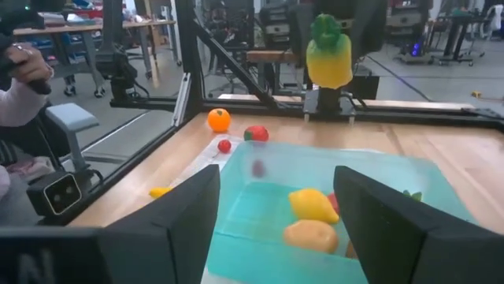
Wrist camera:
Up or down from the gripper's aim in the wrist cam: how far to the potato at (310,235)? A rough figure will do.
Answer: Down by 5 in
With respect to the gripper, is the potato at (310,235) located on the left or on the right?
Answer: Right
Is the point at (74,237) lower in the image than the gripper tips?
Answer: Yes
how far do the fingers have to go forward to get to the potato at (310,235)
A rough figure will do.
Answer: 4 in
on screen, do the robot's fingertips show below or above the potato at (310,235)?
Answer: Above
